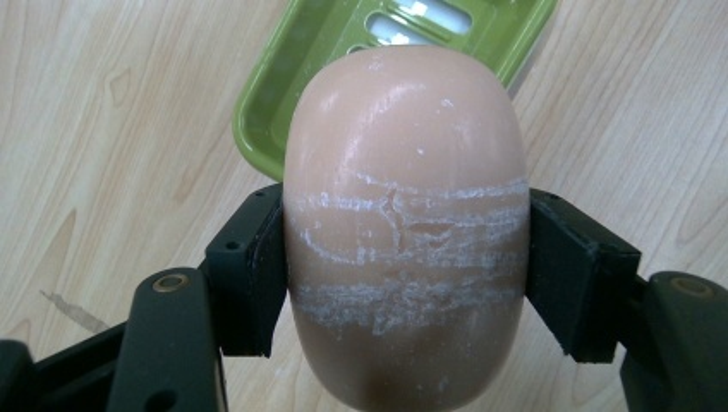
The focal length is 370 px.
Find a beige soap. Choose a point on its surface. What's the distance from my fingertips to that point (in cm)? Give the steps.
Where the fingertips would meet: pixel (397, 212), depth ≈ 11.2 cm
Beige soap: pixel (406, 184), depth ≈ 6.6 cm
Ahead = object depth - fingertip depth = 6.6 - 11.2 = -4.6 cm
Right of the fingertips ≈ -0.2 cm
Down from the fingertips ≈ -0.6 cm
Distance = sqrt(ahead^2 + right^2 + down^2) = sqrt((-4.6)^2 + (-0.2)^2 + (-0.6)^2) = 4.6 cm
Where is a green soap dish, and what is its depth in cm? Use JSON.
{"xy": [491, 30], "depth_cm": 16.2}
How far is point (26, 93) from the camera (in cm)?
20.4
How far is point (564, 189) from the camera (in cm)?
17.1
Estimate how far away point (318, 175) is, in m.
0.069
